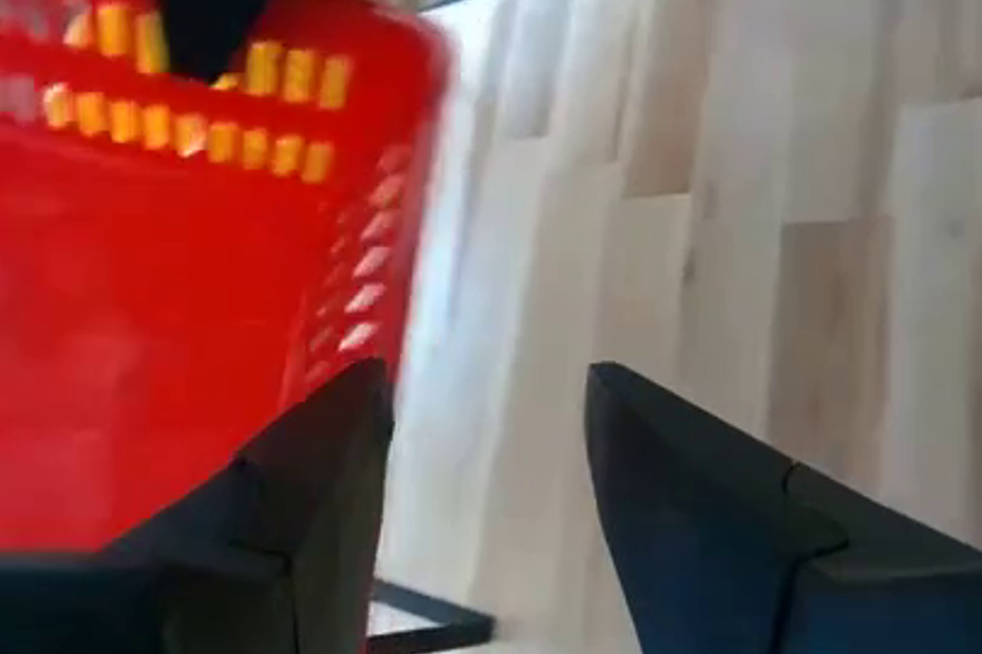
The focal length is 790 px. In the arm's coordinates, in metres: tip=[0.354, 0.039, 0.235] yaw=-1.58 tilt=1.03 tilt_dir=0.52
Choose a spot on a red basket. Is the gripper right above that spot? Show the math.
Red basket: pixel (25, 257)
Going straight down, the gripper lands at: (916, 565)
Error right in the image ≈ -0.146 m
Error up in the image ≈ 0.069 m
Image right, in the arm's axes = (cos(yaw), sin(yaw)) = (cos(-1.58), sin(-1.58)) = (-0.009, -1.000)
Image up, in the arm's axes = (-sin(yaw), cos(yaw)) = (1.000, -0.009)
Move = error right * image right + error up * image up = -0.146 * (-0.009, -1.000) + 0.069 * (1.000, -0.009) = (0.070, 0.145) m
Goal = tip + move = (0.354, 0.039) + (0.070, 0.145) = (0.424, 0.184) m
Length of the move = sqrt(0.070^2 + 0.145^2) = 0.161 m
Lined up (within 0.02 m)? 0.161 >= 0.02, so no
